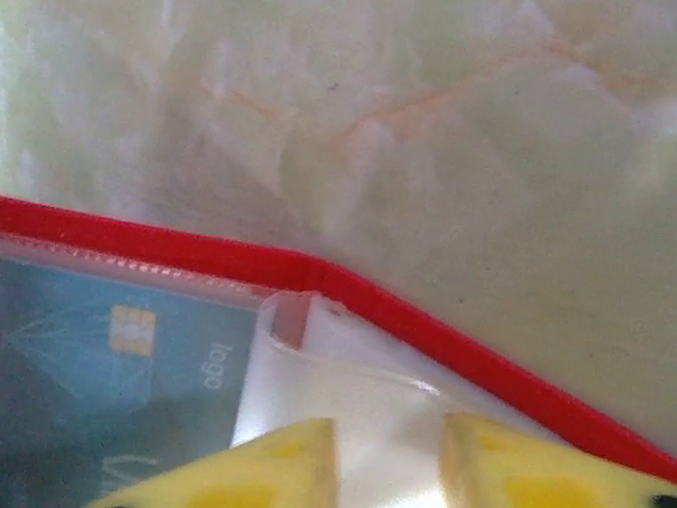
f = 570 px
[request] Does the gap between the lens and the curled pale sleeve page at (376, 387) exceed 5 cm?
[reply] Yes.
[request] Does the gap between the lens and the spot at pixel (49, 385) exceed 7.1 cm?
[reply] Yes.
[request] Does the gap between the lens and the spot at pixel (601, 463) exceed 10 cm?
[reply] No.
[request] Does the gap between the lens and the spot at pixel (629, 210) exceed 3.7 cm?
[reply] Yes.
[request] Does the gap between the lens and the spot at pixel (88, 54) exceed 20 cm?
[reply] No.
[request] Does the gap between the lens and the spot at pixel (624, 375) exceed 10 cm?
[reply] No.
